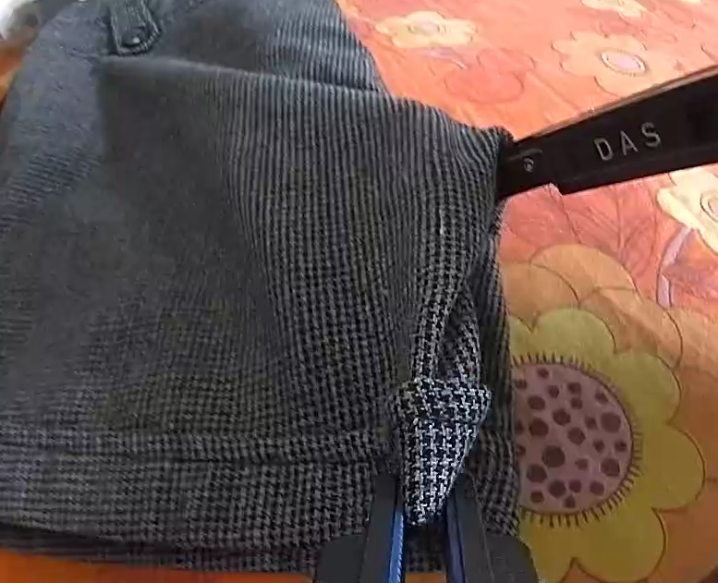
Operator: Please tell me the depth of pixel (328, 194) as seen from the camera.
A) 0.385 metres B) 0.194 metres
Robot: B
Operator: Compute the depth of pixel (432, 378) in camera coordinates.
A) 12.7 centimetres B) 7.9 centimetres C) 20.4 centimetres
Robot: A
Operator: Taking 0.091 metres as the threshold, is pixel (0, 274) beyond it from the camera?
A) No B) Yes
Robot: B
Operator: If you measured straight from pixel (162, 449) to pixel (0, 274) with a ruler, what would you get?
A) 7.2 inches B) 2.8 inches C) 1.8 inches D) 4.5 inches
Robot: D
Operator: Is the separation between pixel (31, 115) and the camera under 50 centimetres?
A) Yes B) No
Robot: A
